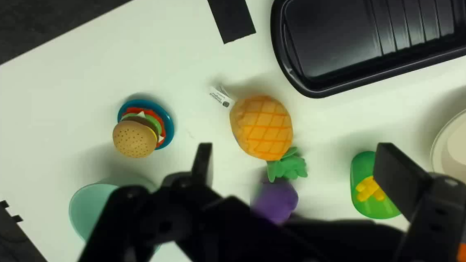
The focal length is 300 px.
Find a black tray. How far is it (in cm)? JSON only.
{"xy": [371, 23], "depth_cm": 39.2}
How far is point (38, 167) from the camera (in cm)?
60.2
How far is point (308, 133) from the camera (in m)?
0.473
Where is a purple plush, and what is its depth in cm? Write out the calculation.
Position in the image: (274, 202)
Opposite edges: (259, 189), (294, 209)
Size in the image = √((294 − 259)² + (209 − 189)²) = 40 px
Real size ≈ 6.4 cm
Depth = focal length × real size ÷ size in the image = 300 × 6.4 ÷ 40 = 48.0 cm
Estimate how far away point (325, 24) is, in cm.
40.2
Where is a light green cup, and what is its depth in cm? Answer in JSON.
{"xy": [90, 197], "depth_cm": 53.7}
